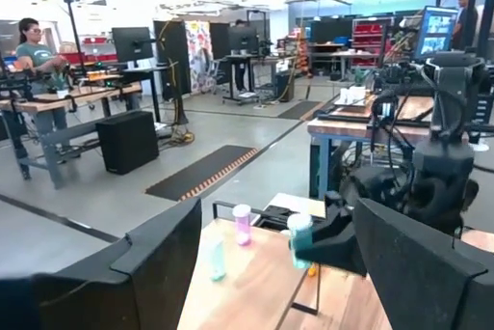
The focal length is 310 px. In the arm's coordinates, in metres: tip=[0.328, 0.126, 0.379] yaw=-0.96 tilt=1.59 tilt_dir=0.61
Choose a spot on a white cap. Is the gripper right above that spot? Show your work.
White cap: pixel (242, 209)
Where the gripper would land: below the image
Gap right in the image ≈ -0.042 m
Gap up in the image ≈ 0.336 m
Image right, in the arm's axes = (cos(yaw), sin(yaw)) = (cos(-0.96), sin(-0.96)) = (0.574, -0.819)
Image up, in the arm's axes = (-sin(yaw), cos(yaw)) = (0.819, 0.574)
Move = gap right · image right + gap up · image up = -0.042 · (0.574, -0.819) + 0.336 · (0.819, 0.574) = (0.251, 0.227) m
Target = tip + move = (0.328, 0.126) + (0.251, 0.227) = (0.579, 0.353) m
Distance to move = √(0.251² + 0.227²) = 0.338 m
Lined up (within 0.02 m)? 0.338 ≥ 0.02, so no
